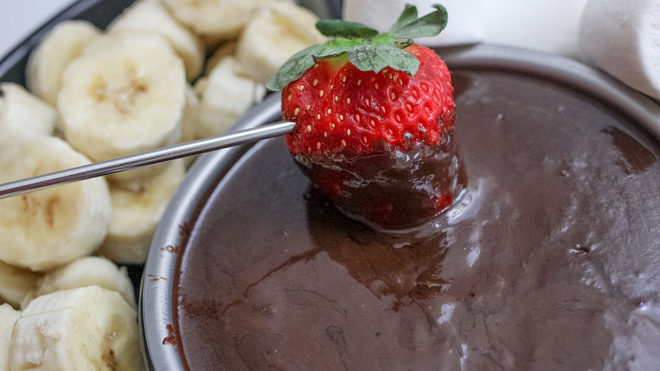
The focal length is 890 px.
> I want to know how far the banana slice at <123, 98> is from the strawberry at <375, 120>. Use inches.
~3.0 inches
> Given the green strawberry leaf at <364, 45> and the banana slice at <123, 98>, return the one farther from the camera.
The farther one is the banana slice.
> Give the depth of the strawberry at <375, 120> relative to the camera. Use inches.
It's about 6.4 inches away.
